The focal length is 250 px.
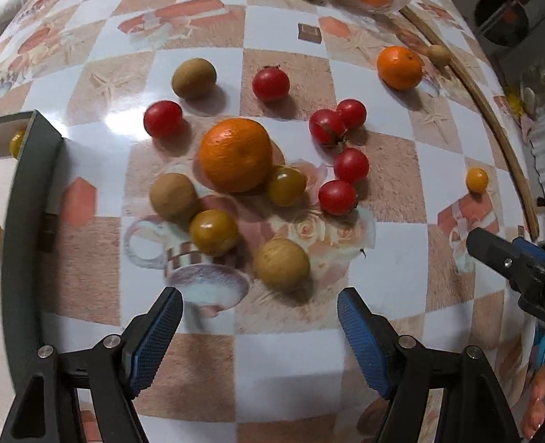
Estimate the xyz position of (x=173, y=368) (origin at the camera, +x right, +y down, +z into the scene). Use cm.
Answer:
(-5.5, 8.3, 11.7)

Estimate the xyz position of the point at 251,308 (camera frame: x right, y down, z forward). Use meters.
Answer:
(-0.011, 0.047, 0.129)

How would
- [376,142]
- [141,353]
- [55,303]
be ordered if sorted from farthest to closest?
1. [376,142]
2. [55,303]
3. [141,353]

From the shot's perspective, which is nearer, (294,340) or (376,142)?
(294,340)

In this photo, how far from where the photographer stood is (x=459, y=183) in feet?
0.553

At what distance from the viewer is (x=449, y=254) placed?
0.156 meters

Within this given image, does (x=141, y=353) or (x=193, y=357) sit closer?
(x=141, y=353)

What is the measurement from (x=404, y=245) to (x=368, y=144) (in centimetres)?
7.1

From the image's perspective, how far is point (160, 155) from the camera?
132mm

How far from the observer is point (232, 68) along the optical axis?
0.486 ft

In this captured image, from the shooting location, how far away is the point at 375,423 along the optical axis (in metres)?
0.129

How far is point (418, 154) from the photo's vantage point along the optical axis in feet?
0.535

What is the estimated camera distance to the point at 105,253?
0.391ft

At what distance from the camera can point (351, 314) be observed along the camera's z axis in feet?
0.310

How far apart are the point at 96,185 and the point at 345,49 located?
212 millimetres

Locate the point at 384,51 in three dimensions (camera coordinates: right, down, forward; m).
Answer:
(0.090, -0.133, 0.150)

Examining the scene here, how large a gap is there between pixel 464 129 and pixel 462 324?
0.179m

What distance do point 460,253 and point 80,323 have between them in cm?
27.2

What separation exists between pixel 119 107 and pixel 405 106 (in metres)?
0.213

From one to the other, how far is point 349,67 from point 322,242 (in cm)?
14.0

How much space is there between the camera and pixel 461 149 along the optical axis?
176 mm

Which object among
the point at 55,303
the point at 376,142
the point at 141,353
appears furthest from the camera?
the point at 376,142
